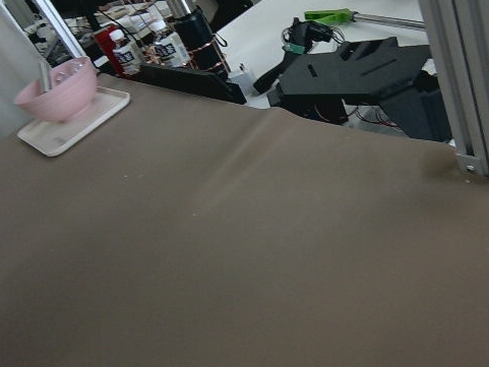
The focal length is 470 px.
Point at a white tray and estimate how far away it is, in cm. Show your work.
Position in the image: (51, 137)
Edge pixels: (31, 144), (129, 94)
Span in pixels = sqrt((129 - 31)**2 + (144 - 94)**2) = 110 px
Physical span ~ 25.7 cm
Distance from the camera = focal length * physical span / span in pixels = 470 * 25.7 / 110 = 109.8 cm
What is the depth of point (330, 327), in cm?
39.8
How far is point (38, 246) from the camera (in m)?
0.718
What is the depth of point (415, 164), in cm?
51.0
